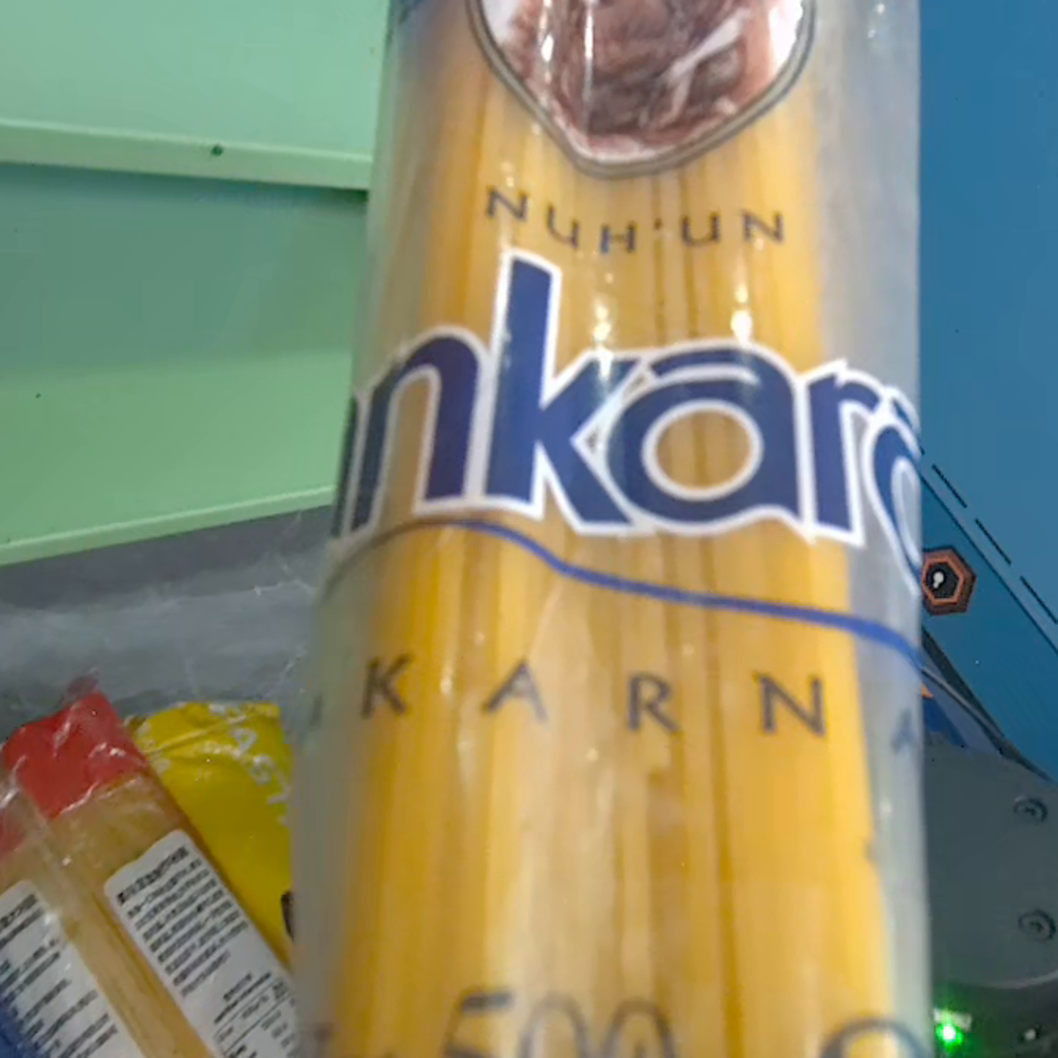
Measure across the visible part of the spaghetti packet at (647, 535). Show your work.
Physical span ≈ 4.0 cm
Endpoints: (333, 541), (915, 530)
Span in pixels = √((915 − 333)² + (541 − 530)²) = 582 px
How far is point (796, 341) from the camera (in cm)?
7.9
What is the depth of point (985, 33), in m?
0.661
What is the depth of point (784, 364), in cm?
7.8
